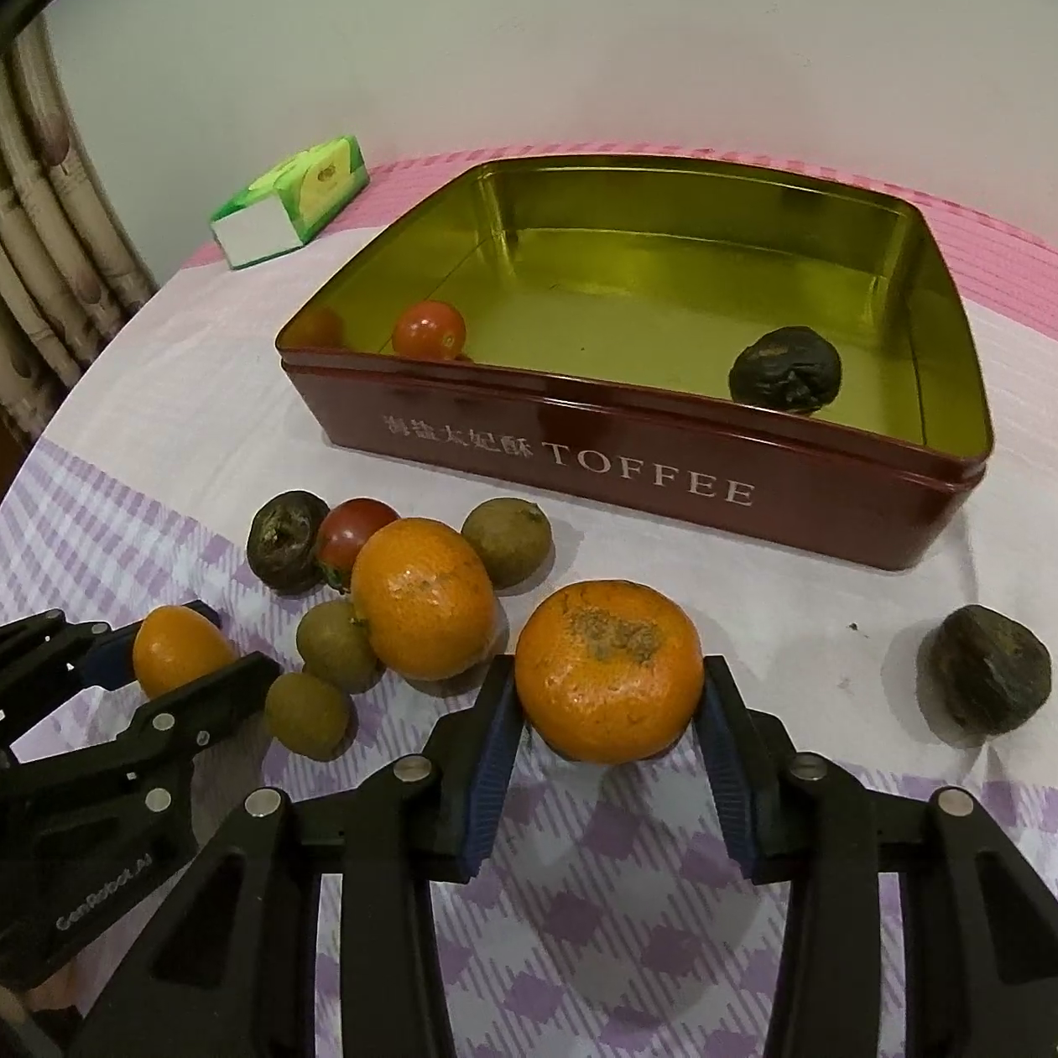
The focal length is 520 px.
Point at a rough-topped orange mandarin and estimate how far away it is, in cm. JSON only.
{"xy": [609, 670], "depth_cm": 9.8}
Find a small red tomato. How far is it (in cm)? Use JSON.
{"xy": [429, 329], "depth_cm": 18.2}
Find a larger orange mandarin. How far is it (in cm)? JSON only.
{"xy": [423, 597], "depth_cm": 11.0}
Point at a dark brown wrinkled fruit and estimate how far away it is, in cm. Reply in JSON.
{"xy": [282, 543], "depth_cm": 14.3}
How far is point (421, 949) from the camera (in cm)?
4.4
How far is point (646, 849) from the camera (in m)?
0.108
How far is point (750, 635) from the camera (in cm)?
13.4
